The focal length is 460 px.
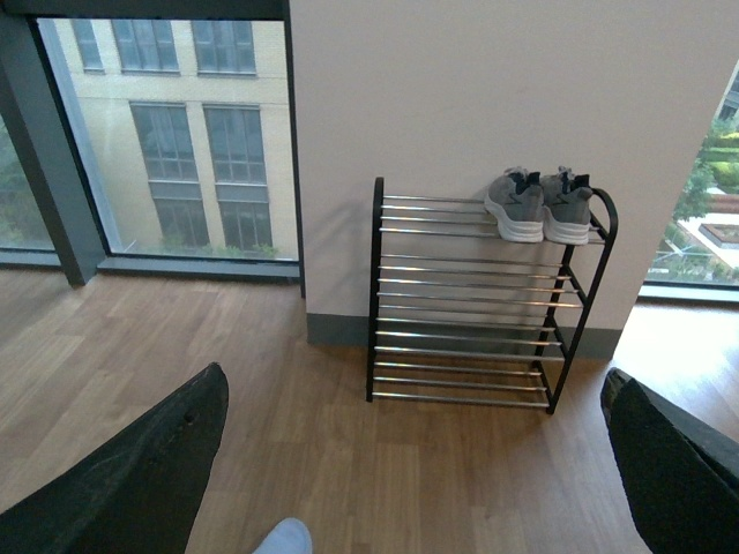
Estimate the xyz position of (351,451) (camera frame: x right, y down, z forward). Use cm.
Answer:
(-3.7, 36.0, 98.3)

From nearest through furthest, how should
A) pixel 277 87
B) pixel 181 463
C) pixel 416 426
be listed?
pixel 181 463 → pixel 416 426 → pixel 277 87

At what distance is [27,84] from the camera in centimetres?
129.6

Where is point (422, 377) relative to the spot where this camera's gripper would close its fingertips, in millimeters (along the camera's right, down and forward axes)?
(125, 217, 1063)

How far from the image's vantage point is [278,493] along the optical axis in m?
0.903

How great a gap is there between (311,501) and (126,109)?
128.6 cm

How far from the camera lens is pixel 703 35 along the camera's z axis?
0.814m

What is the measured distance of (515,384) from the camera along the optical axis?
3.751ft

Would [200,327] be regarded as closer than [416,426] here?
No

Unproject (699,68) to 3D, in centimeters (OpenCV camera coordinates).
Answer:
(60.8, -39.6, 84.1)

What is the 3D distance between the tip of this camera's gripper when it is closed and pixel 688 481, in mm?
52

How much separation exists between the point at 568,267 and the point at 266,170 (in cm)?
97.0

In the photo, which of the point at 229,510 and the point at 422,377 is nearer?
the point at 229,510

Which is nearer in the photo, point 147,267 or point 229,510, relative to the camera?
point 229,510

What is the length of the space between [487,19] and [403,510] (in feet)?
3.015

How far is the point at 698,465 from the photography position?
0.073 metres

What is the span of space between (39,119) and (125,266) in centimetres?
52.2

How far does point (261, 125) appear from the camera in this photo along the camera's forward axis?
1.417 m

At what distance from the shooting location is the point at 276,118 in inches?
55.16

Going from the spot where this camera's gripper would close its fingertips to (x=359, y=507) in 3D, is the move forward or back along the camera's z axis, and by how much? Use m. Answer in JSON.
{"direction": "forward", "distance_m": 0.777}

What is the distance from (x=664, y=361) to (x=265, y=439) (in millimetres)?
1093

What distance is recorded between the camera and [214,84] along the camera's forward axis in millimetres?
1362

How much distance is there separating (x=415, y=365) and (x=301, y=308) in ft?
1.467

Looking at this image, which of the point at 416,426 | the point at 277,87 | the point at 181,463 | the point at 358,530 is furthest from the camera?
the point at 277,87

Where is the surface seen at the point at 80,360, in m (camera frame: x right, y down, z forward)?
(-0.797, 0.213, 1.262)

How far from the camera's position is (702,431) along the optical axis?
7.7cm

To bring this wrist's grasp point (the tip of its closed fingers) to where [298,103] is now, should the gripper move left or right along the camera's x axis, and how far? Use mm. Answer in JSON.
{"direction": "left", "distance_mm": 147}
